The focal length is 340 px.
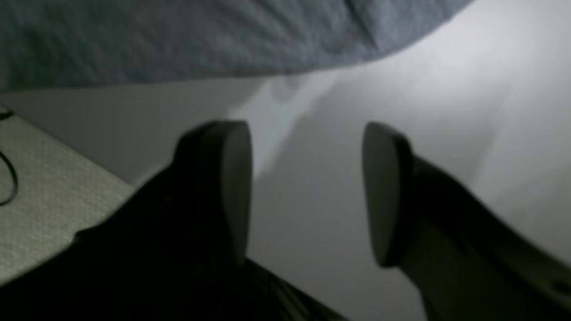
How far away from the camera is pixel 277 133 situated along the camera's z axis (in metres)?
0.234

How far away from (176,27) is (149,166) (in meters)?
0.081

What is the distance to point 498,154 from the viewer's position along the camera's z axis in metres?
0.334

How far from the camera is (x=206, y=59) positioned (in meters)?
0.204

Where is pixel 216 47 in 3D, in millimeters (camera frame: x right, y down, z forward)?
(-40, -67, 205)

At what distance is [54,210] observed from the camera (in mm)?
835

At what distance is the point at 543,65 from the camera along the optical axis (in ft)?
1.115

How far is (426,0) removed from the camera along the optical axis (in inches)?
10.15

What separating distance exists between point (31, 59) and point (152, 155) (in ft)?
0.236

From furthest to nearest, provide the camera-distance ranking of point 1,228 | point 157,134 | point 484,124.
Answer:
1. point 1,228
2. point 484,124
3. point 157,134

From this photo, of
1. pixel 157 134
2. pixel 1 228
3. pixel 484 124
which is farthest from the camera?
pixel 1 228

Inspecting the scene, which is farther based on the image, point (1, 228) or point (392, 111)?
point (1, 228)

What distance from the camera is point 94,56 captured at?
0.597 feet

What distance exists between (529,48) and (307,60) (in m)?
0.253

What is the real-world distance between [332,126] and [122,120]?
0.455ft

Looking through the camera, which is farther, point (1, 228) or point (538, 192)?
point (1, 228)

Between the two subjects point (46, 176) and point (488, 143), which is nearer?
point (488, 143)

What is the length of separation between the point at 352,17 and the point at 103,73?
16.1 centimetres

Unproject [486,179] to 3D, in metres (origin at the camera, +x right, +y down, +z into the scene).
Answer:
(0.209, 0.019, 0.334)

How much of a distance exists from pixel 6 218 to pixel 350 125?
888 mm

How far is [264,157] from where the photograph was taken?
233 mm

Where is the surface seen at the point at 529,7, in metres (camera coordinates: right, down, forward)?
(0.238, -0.149, 0.316)

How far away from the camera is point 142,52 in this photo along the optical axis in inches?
7.50
